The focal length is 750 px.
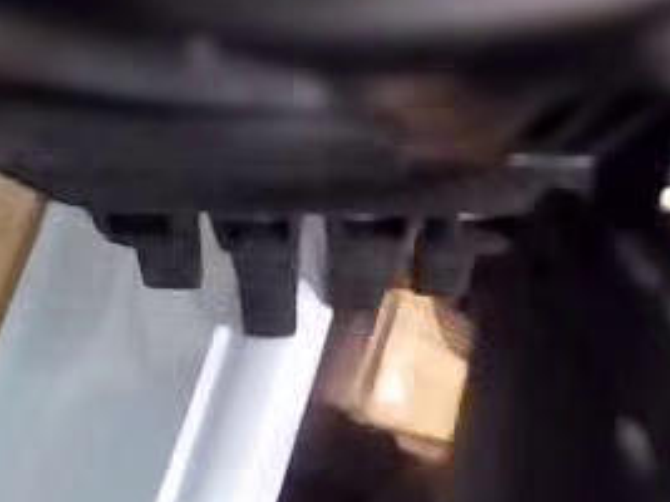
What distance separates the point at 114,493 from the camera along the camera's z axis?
0.22 m

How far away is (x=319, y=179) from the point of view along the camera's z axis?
67 millimetres

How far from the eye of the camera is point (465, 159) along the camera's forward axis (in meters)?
0.06

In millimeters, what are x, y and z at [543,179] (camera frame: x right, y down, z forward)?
(17, -6, 63)

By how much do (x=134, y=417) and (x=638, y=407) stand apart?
7.71 inches

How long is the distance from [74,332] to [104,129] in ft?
0.78

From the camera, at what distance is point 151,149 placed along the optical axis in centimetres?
6.0

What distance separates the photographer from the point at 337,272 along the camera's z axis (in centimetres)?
13.3

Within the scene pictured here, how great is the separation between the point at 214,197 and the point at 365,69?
0.119 feet

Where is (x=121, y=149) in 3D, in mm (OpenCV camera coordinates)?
(-17, -8, 60)

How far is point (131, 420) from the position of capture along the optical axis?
22.2cm

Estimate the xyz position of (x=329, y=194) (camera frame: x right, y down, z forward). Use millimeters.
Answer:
(-1, -5, 74)

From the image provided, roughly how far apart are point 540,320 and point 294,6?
0.03m

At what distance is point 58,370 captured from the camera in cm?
27.3

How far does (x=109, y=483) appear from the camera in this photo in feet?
0.72

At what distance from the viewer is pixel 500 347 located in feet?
0.20

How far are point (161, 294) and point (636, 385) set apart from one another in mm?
194
